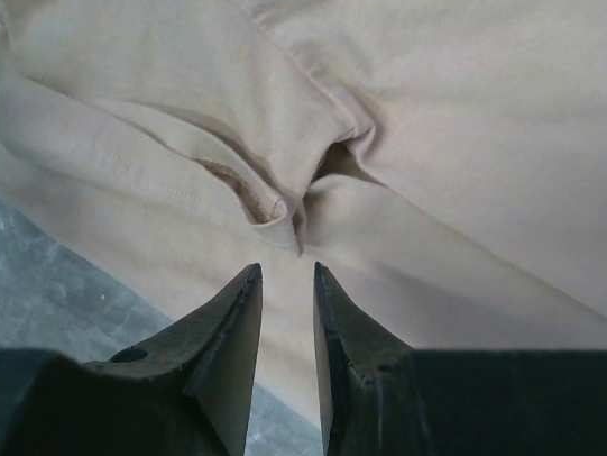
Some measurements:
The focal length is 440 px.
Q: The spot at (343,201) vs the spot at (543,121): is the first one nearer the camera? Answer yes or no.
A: no
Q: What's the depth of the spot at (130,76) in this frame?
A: 8.6 inches
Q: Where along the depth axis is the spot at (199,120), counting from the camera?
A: 7.8 inches
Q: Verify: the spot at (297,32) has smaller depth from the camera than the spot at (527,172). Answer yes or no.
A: no
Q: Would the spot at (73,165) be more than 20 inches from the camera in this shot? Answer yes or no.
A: no
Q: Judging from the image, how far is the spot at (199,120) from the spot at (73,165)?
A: 2.8 inches
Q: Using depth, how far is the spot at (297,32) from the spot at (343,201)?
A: 2.8 inches
